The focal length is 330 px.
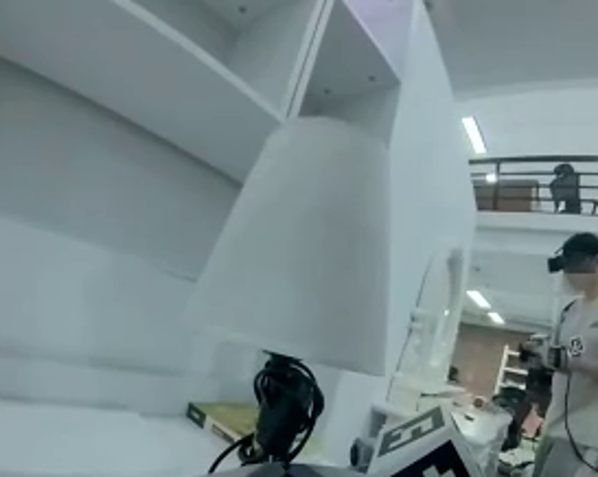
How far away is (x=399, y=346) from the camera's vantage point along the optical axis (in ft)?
4.391

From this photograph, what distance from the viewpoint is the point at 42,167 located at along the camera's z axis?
1.412ft

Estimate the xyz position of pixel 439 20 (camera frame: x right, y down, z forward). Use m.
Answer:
(2.057, -3.297, 4.485)

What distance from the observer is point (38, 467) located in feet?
0.814

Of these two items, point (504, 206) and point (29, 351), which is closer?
point (29, 351)

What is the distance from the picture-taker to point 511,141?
4863 millimetres

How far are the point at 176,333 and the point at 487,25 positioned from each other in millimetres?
5782

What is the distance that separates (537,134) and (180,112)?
580.9 centimetres

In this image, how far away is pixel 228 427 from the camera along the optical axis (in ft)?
1.697

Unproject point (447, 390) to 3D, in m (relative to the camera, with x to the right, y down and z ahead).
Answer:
(0.795, 0.771, 1.533)

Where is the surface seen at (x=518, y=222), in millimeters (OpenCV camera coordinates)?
(2608, -276, 3636)

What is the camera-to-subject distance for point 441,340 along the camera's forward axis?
1696mm

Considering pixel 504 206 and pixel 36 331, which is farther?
pixel 504 206

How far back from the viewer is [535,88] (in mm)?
4255

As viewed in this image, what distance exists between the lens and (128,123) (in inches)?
20.71

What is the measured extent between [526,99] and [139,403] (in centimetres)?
607.9

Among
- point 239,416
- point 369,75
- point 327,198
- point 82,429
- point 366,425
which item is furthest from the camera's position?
point 366,425

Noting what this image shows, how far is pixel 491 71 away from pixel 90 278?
5.743m

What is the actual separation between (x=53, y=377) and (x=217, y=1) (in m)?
0.760

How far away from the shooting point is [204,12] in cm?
62.5

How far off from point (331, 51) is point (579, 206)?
4.454 metres

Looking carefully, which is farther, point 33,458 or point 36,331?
point 36,331

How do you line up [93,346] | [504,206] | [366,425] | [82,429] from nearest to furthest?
[82,429] → [93,346] → [366,425] → [504,206]
